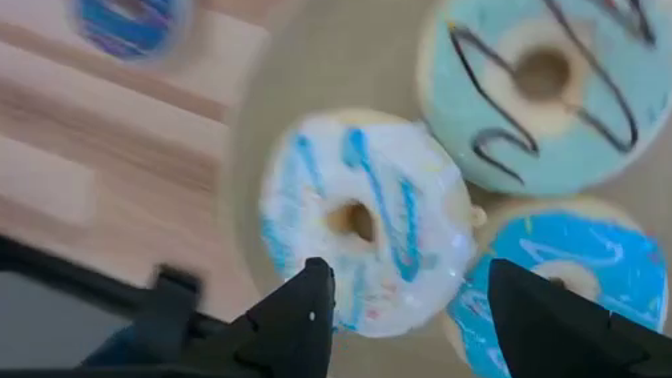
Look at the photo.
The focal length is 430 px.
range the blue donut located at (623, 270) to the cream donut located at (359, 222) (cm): 9.1
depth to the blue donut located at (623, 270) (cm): 13.7
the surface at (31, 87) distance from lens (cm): 21.1
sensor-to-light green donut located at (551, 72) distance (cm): 13.7
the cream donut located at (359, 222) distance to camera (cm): 15.3
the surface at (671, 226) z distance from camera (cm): 15.2
